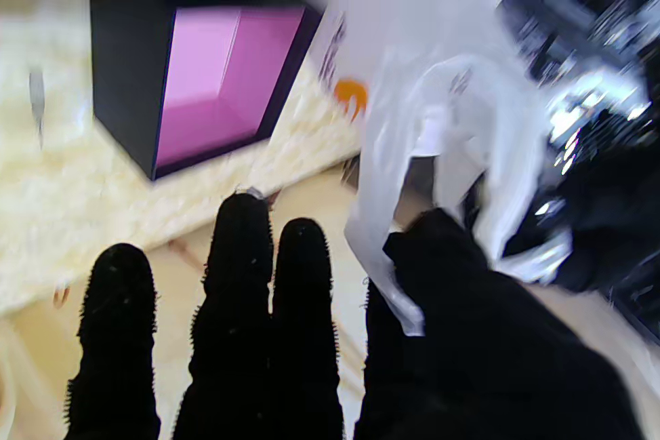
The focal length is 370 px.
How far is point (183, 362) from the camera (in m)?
0.446
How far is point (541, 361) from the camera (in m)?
0.054
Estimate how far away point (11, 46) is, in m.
0.206
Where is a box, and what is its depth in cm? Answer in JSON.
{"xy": [196, 66], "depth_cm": 31.3}
